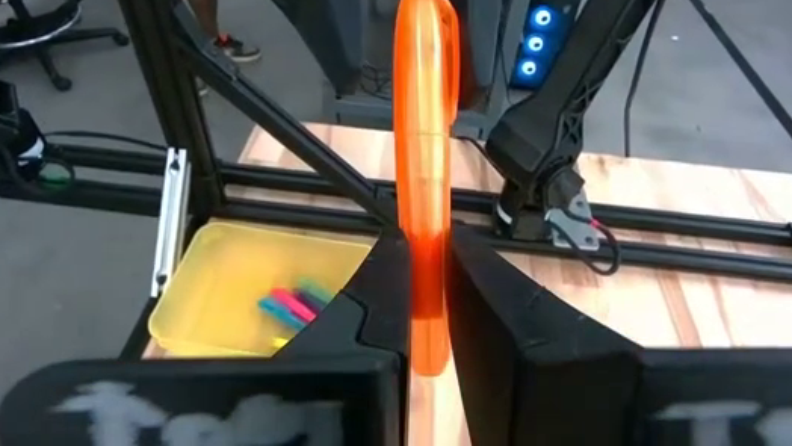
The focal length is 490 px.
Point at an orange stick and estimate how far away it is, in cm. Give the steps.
Position in the image: (425, 189)
Edges: (395, 176), (449, 176)
Size in pixels = 449 − 395 = 54 px
Actual size ≈ 1.1 cm
Distance = focal length × actual size / size in pixels = 490 × 1.1 / 54 = 10.0 cm
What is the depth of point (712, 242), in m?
0.57
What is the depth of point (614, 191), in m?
0.63
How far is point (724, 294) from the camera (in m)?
0.53
